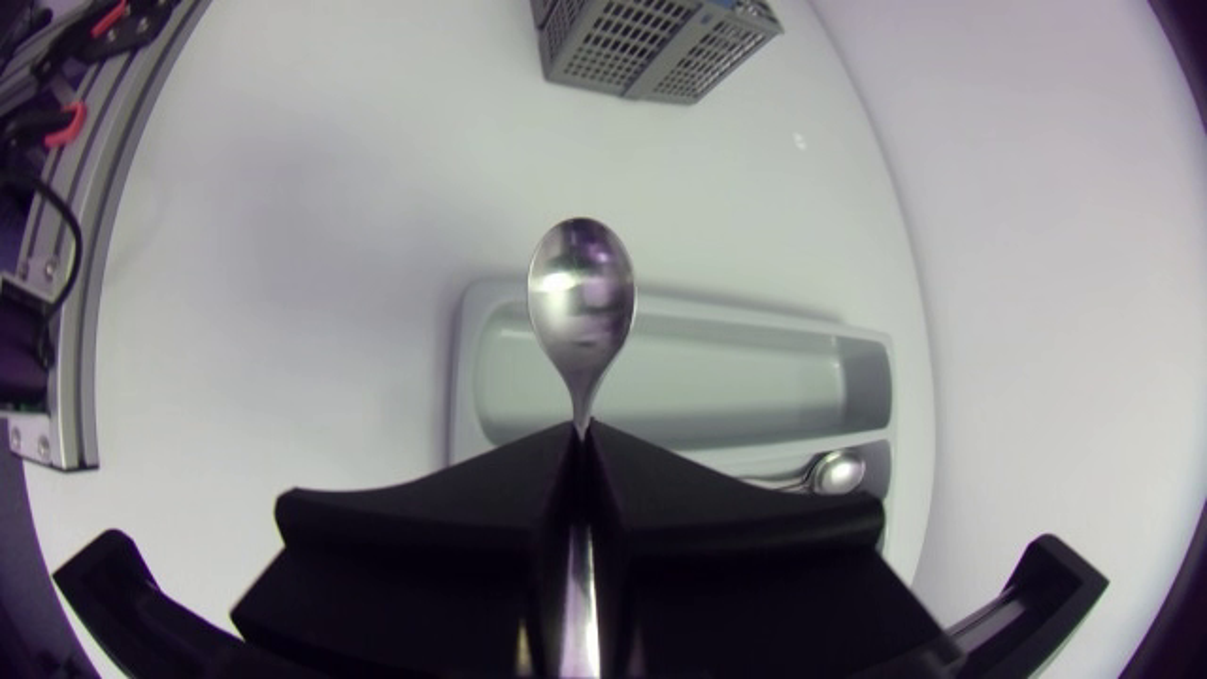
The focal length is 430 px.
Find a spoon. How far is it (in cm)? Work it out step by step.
Location: (579, 270)
Endpoints: (534, 328), (628, 328)
Size in pixels = 628 - 534 = 94 px
Physical size ≈ 2.3 cm
Distance = focal length × physical size / size in pixels = 430 × 2.3 / 94 = 10.5 cm
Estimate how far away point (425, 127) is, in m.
0.241
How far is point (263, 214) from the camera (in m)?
0.190
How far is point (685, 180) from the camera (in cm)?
32.0
